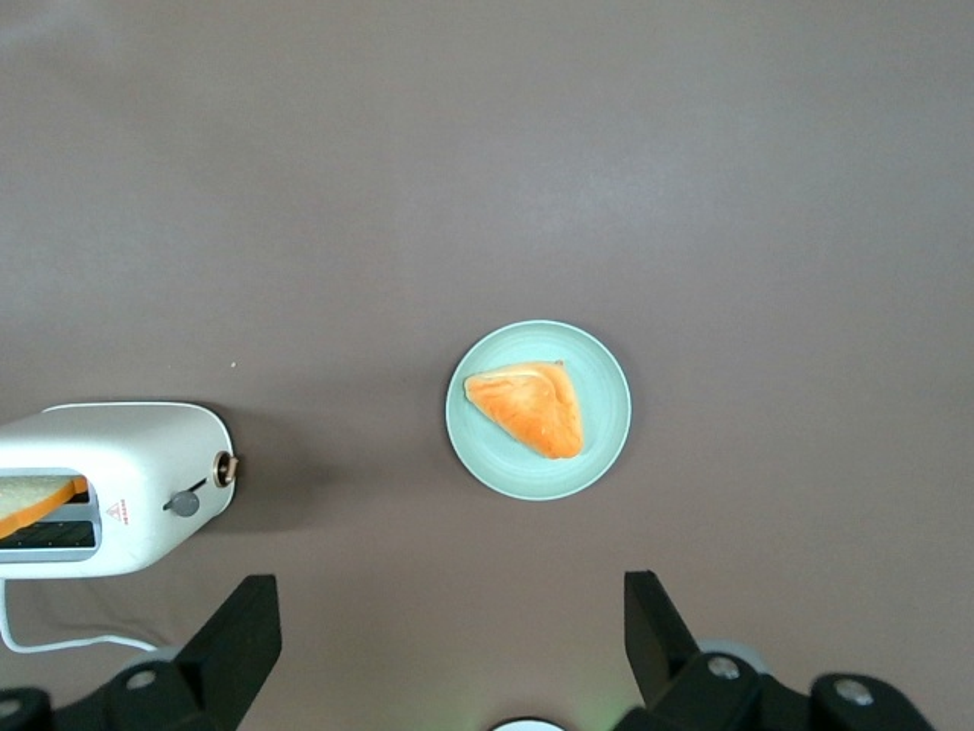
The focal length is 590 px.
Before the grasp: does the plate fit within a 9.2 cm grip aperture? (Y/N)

N

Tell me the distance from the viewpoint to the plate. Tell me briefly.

Depth: 65.1 cm.

